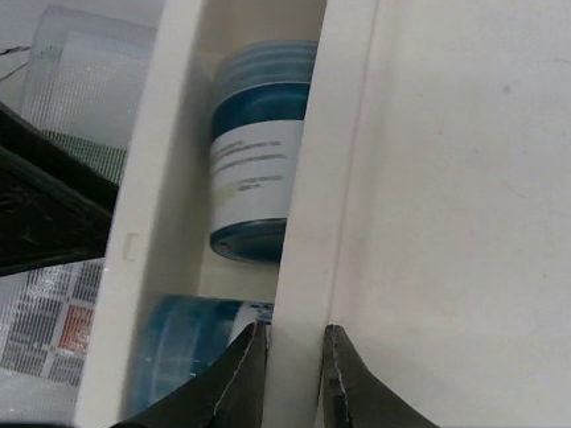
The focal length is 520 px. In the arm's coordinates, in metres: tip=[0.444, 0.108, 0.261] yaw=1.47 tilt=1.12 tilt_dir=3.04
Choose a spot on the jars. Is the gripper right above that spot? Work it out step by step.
Jars: pixel (257, 153)
Going straight down, the gripper lands at: (295, 337)
Error right in the image ≈ -0.013 m
Error up in the image ≈ 0.058 m
Image right, in the arm's axes = (cos(yaw), sin(yaw)) = (cos(1.47), sin(1.47)) = (0.101, 0.995)
Image up, in the arm's axes = (-sin(yaw), cos(yaw)) = (-0.995, 0.101)
Move = error right × image right + error up × image up = -0.013 × (0.101, 0.995) + 0.058 × (-0.995, 0.101) = (-0.059, -0.007) m
New position = tip + move = (0.444, 0.108) + (-0.059, -0.007) = (0.385, 0.101) m
Distance to move = √((-0.059)² + (-0.007)²) = 0.059 m
Lined up (within 0.02 m)? 0.059 ≥ 0.02, so no
